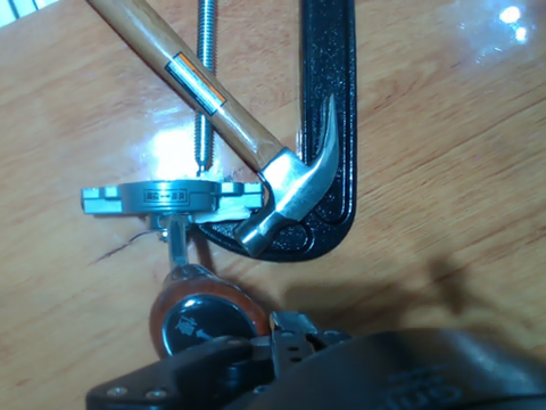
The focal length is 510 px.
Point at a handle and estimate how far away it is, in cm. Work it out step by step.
Position in the image: (141, 21)
Endpoints: (172, 87), (199, 61)
Size in pixels = √((199 − 172)² + (87 − 61)²) = 37 px
Real size ≈ 3.0 cm
Distance = focal length × real size ÷ size in pixels = 510 × 3.0 ÷ 37 = 41.4 cm
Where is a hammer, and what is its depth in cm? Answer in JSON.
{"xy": [298, 182], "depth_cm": 40.2}
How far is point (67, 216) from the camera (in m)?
0.454
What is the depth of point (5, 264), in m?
0.455
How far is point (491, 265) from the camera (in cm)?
44.0
